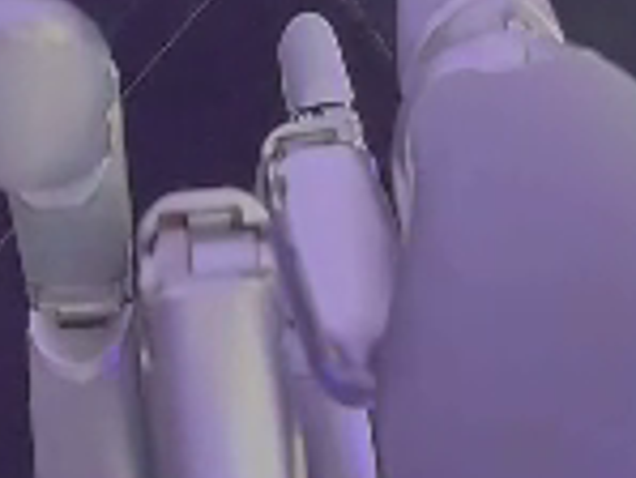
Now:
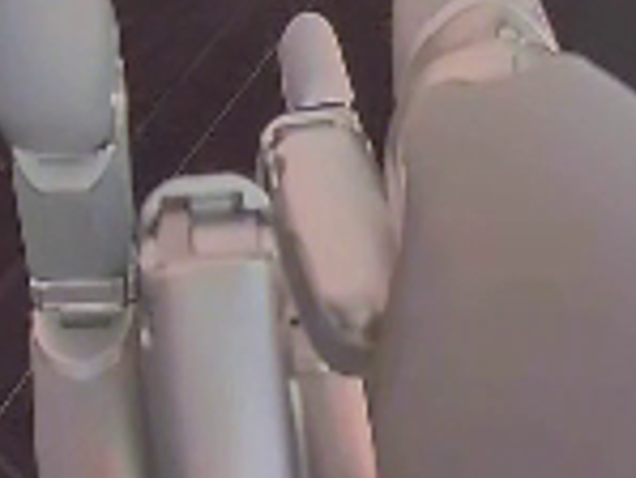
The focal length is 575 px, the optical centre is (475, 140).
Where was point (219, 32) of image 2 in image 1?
out of view
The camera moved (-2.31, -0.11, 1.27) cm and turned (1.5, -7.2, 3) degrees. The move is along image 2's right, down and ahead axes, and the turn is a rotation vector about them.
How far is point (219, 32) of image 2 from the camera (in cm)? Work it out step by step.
Match in image 1: out of view, so can't triangulate
Depth ≈ 78.8 cm
